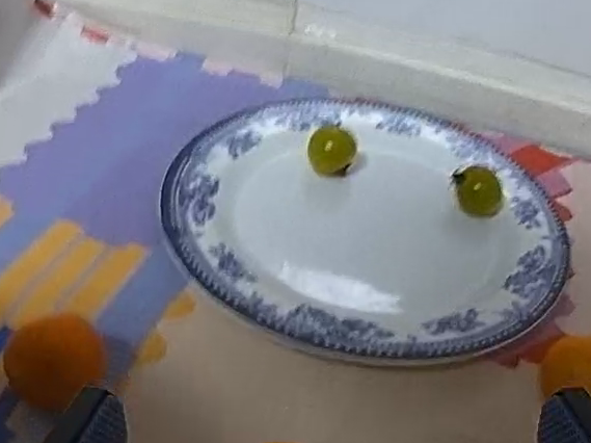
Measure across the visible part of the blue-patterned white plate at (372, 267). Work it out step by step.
Actual span ≈ 21.2 cm
Opposite edges: (164, 183), (565, 277)
Span in pixels = sqrt((565 - 164)^2 + (277 - 183)^2) = 412 px
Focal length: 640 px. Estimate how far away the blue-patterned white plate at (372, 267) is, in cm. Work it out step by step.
Depth = focal length * actual span / span in pixels = 640 * 21.2 / 412 = 32.9 cm
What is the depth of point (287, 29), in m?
0.439
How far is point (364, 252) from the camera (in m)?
0.322
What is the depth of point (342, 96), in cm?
44.0
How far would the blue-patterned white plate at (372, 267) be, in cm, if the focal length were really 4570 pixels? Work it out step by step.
Depth = focal length * actual span / span in pixels = 4570 * 21.2 / 412 = 235.2 cm
